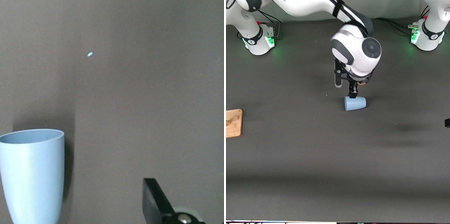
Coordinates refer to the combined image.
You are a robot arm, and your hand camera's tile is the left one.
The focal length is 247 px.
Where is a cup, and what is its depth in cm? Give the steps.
Position in the image: (31, 183)
Opposite edges: (2, 184), (64, 179)
Apparent size = √((64 - 2)² + (184 - 179)²) = 62 px
Real size ≈ 6.7 cm
Distance from the camera = focal length · real size / apparent size = 247 · 6.7 / 62 = 26.7 cm
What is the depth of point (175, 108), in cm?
36.0
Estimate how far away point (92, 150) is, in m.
0.342
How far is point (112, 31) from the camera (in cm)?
35.3
